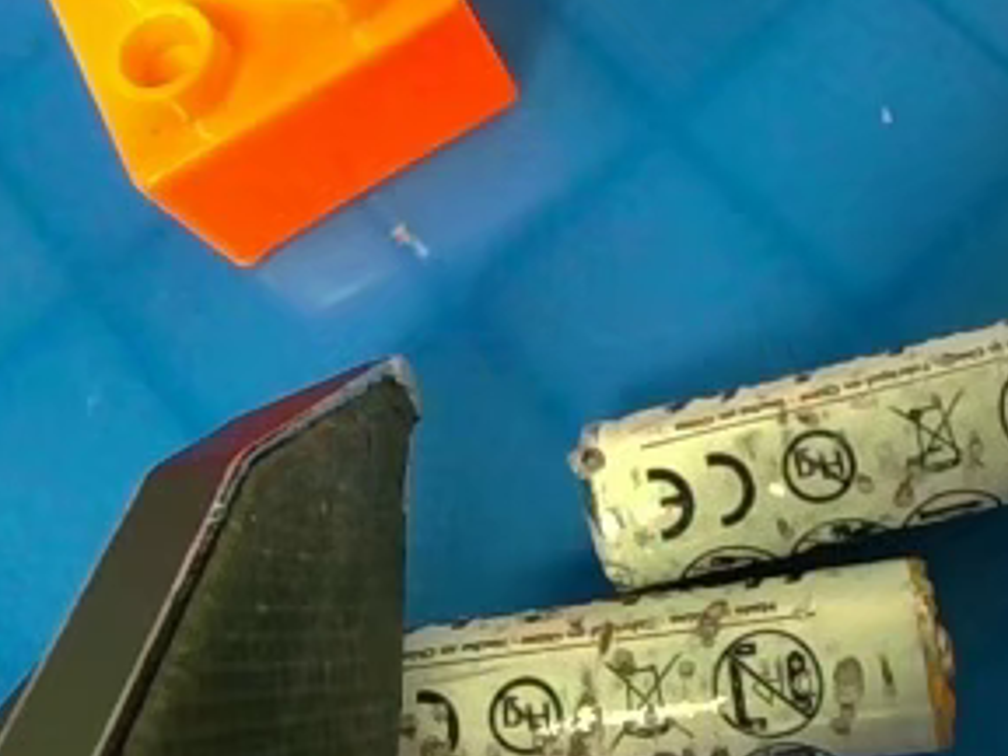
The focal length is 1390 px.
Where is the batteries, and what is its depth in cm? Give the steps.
Location: (897, 432)
Opposite edges: (880, 355), (923, 525)
Size in pixels = √((923 − 880)² + (525 − 355)²) = 175 px
Actual size ≈ 1.4 cm
Distance from the camera = focal length × actual size / size in pixels = 1390 × 1.4 / 175 = 11.1 cm
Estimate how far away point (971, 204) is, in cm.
12.7
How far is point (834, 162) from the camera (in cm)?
13.0
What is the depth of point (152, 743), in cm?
6.4
